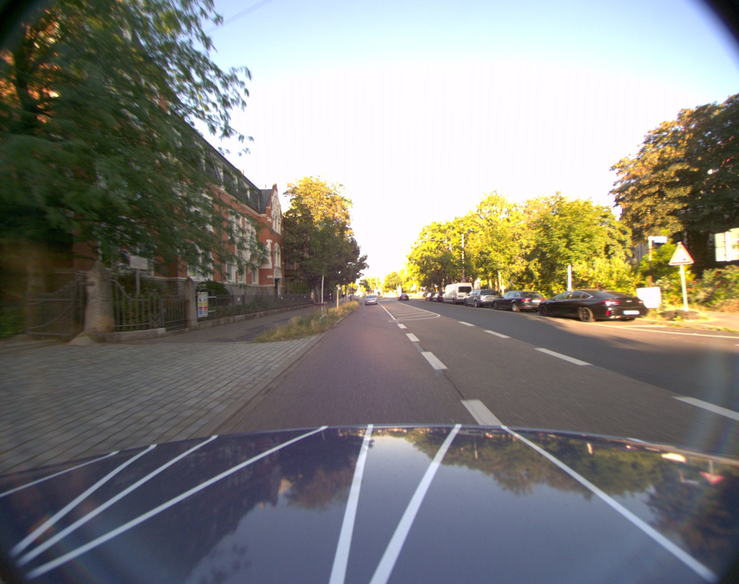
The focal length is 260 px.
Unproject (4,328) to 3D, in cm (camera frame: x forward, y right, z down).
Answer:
(774, -1092, 99)

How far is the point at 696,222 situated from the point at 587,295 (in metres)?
23.4

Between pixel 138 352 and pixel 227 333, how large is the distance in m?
3.23

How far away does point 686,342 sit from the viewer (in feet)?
21.8

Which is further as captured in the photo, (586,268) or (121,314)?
(586,268)

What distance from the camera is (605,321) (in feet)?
34.9

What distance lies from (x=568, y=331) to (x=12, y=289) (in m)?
18.6

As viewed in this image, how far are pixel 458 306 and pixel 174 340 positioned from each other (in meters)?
19.2

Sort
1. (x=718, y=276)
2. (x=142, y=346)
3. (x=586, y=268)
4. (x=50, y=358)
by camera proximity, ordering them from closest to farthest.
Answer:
(x=50, y=358) → (x=142, y=346) → (x=718, y=276) → (x=586, y=268)

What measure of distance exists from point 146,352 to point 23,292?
695 cm

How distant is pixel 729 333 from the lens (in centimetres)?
754

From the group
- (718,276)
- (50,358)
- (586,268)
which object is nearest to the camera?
(50,358)

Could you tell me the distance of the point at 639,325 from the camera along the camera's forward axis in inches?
372

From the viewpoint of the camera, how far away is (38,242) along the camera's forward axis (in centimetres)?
854

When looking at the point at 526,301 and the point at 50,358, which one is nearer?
the point at 50,358

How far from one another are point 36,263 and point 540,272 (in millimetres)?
36970

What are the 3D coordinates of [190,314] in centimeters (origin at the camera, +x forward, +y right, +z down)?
(966, -672, 72)

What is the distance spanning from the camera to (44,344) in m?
7.49

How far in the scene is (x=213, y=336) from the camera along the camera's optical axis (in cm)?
957

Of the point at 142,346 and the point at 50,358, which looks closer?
the point at 50,358

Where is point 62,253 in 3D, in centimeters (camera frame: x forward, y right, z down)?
(970, -1154, -155)

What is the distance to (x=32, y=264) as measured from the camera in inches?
343

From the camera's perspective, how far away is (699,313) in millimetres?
9882
